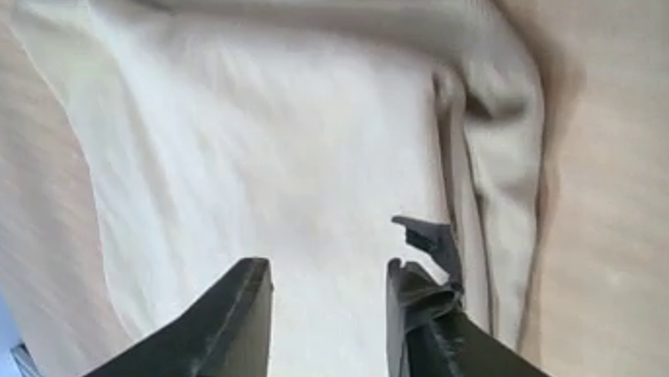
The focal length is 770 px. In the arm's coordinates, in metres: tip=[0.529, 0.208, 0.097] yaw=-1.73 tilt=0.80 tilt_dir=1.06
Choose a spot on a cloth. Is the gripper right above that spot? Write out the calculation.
Cloth: pixel (252, 120)
Going straight down, the gripper lands at: (524, 134)
Offset right in the picture ≈ -0.093 m
Offset up in the picture ≈ -0.031 m
Picture right, in the arm's axes = (cos(yaw), sin(yaw)) = (cos(-1.73), sin(-1.73)) = (-0.159, -0.987)
Picture up, in the arm's axes = (-sin(yaw), cos(yaw)) = (0.987, -0.159)
Move = offset right × picture right + offset up × picture up = -0.093 × (-0.159, -0.987) + (-0.031) × (0.987, -0.159) = (-0.016, 0.097) m
Target = tip + move = (0.529, 0.208) + (-0.016, 0.097) = (0.513, 0.305) m
Distance to move = √((-0.016)² + 0.097²) = 0.098 m
Lined up (within 0.02 m)? 0.098 ≥ 0.02, so no
